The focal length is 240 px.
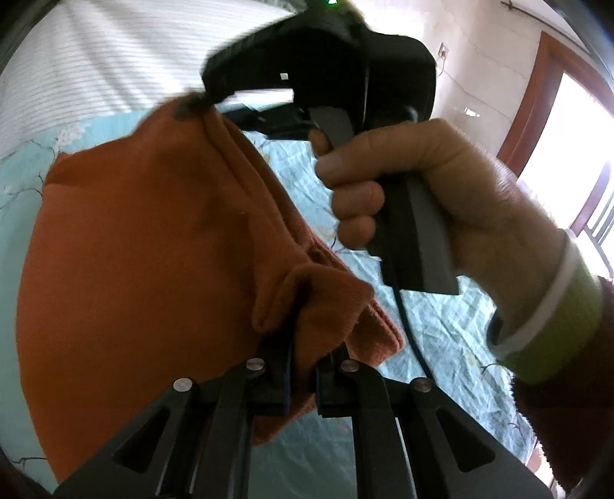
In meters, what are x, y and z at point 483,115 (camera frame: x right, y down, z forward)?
(1.230, -0.969, 1.032)

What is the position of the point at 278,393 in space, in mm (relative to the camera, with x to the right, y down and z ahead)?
(-7, 42, 65)

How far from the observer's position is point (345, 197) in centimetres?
10.1

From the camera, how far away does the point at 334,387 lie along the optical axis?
6.7 centimetres

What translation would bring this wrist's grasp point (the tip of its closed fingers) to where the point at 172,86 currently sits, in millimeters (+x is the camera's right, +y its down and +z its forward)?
(-218, -322, 145)

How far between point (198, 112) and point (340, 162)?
0.449 ft

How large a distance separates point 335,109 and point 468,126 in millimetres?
1795

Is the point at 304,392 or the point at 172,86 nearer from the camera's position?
the point at 304,392

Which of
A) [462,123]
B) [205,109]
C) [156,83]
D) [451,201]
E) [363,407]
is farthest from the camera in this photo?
[462,123]

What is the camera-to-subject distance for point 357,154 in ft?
0.293

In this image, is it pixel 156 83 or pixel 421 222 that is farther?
pixel 156 83

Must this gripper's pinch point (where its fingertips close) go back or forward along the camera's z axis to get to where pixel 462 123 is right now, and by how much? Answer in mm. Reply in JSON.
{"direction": "forward", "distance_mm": 1045}

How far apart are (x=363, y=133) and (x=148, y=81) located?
397mm

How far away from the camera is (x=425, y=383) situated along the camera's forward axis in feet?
0.200

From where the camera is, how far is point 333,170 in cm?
9.9

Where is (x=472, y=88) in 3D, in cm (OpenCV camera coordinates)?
(110.7, -110.6, 94.0)

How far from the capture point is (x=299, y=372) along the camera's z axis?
8.1 centimetres

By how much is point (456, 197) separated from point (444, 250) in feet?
0.072

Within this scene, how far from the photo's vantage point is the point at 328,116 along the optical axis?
0.317 ft

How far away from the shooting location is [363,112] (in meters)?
0.091

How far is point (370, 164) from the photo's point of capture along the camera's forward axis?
0.292 feet

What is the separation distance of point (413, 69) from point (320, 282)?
0.114 m

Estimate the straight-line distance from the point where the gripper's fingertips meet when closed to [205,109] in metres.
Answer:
0.171

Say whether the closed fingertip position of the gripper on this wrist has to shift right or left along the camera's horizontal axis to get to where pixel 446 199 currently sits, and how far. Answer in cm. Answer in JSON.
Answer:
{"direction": "right", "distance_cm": 5.8}

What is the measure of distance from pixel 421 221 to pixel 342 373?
2.54 inches

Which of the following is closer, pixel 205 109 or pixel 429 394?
pixel 429 394

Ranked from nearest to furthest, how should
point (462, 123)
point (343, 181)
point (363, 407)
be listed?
point (363, 407) → point (343, 181) → point (462, 123)
